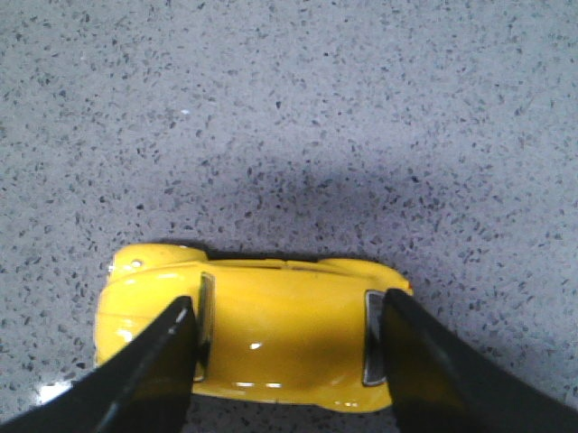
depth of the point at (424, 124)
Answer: Approximately 0.178 meters
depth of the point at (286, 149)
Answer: Approximately 0.172 meters
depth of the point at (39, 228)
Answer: Approximately 0.160 meters
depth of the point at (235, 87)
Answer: Approximately 0.177 meters
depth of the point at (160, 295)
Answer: Approximately 0.127 meters
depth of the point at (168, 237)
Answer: Approximately 0.162 meters
